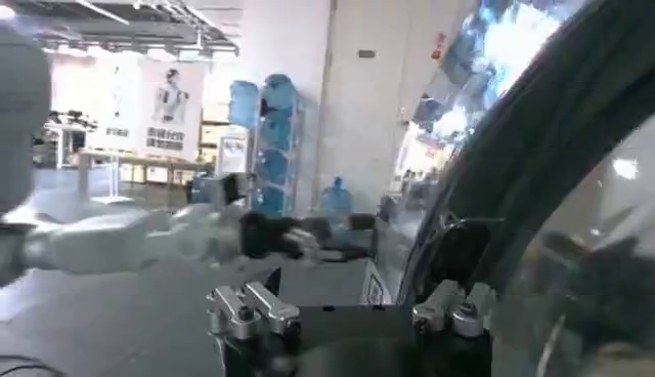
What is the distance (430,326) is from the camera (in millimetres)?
137

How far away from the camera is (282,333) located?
12.8cm

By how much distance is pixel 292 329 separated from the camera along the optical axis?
0.129m

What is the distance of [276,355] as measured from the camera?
121mm

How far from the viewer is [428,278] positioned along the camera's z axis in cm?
20.3

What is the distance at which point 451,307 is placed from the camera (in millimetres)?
147

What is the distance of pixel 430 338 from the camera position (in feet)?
0.440

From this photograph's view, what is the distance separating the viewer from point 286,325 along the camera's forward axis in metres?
0.128
